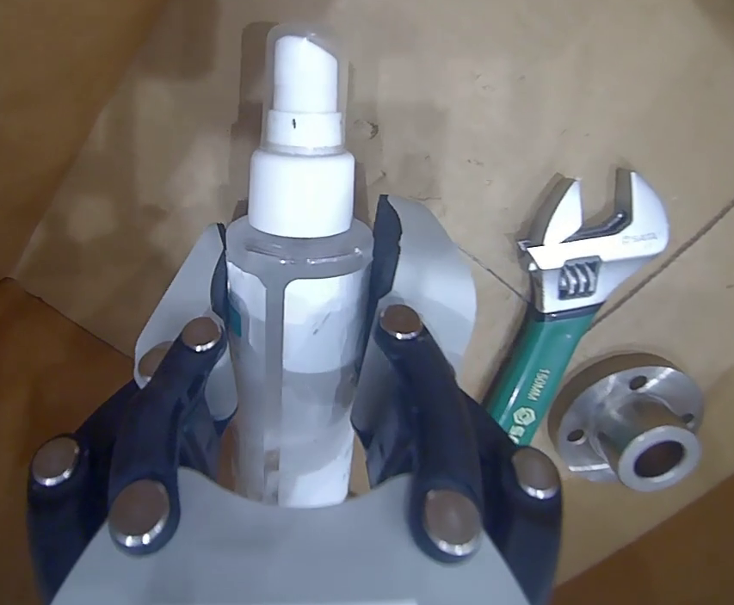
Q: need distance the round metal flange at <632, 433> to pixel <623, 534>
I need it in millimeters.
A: 90 mm
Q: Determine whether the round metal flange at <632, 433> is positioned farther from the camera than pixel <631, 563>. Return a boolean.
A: false
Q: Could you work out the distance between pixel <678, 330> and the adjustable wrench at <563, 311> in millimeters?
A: 52 mm
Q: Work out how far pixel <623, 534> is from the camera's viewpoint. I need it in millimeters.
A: 216 mm
